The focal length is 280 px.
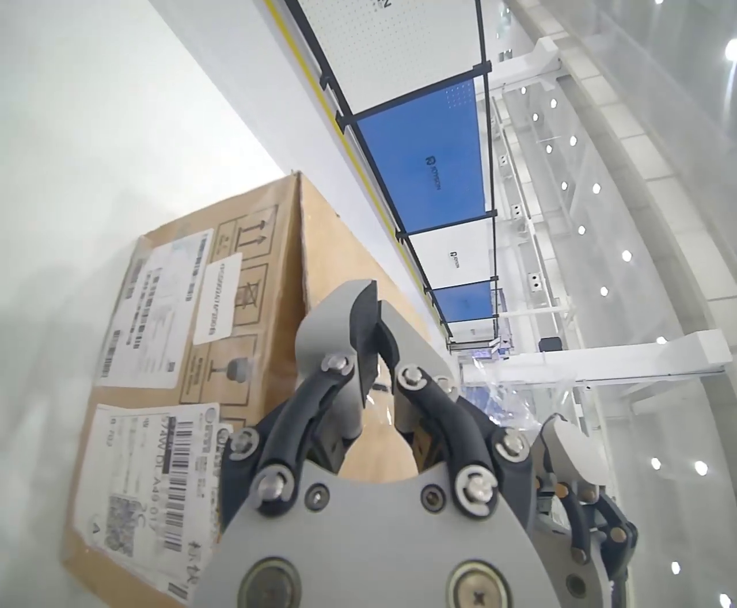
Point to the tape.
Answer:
(512, 403)

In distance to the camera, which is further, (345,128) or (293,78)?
(345,128)

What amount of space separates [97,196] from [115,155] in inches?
1.61

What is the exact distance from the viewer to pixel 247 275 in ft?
0.482

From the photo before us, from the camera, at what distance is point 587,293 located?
5.446 m

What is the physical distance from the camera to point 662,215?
3.849 m

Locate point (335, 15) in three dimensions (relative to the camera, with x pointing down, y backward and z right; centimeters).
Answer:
(-182.4, -161.9, -25.4)

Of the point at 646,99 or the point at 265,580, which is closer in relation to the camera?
the point at 265,580

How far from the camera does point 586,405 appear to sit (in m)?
5.542

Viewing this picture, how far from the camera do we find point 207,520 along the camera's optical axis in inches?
4.39

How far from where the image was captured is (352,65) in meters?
1.877

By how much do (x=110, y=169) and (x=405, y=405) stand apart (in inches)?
11.26

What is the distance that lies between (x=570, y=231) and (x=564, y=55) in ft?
10.905

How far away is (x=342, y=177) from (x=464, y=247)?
2.015 metres

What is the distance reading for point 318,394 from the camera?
3.20 inches

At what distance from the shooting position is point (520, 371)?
501.0 cm

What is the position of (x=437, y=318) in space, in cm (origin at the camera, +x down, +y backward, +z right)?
(26.2, -520.5, 119.3)
